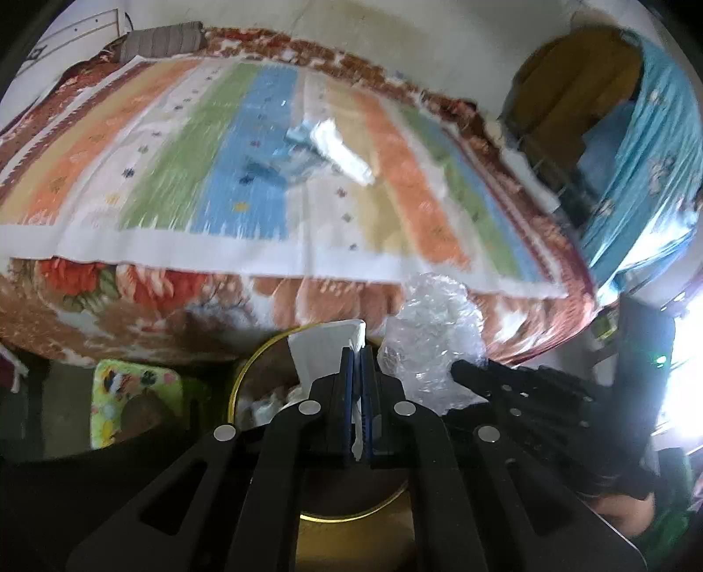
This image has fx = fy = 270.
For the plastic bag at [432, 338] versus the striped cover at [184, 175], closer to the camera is the plastic bag.
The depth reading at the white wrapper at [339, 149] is 17.0 inches.
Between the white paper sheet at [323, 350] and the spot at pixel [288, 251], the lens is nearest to the white paper sheet at [323, 350].
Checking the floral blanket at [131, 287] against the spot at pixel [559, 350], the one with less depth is the floral blanket at [131, 287].
